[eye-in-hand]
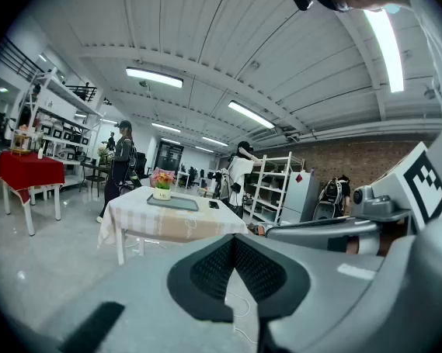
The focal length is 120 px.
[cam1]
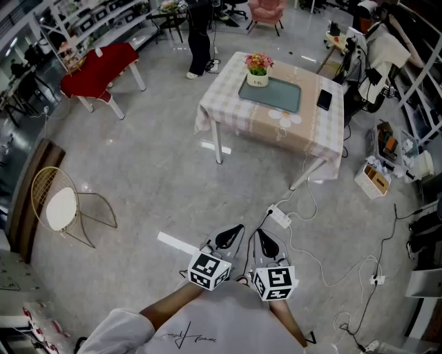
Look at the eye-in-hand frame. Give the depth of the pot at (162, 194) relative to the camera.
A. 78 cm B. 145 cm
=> A
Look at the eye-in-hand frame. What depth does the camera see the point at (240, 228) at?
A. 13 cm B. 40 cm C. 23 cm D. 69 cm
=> D
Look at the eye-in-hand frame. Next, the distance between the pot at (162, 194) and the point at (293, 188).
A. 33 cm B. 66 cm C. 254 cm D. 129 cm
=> C
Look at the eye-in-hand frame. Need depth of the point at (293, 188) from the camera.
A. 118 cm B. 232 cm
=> B
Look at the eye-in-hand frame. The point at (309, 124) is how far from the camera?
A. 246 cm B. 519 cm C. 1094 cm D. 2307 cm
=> A
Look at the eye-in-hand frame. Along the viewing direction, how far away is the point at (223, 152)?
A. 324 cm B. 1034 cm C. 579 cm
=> C
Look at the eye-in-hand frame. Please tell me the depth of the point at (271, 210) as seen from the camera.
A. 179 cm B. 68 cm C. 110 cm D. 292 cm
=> D
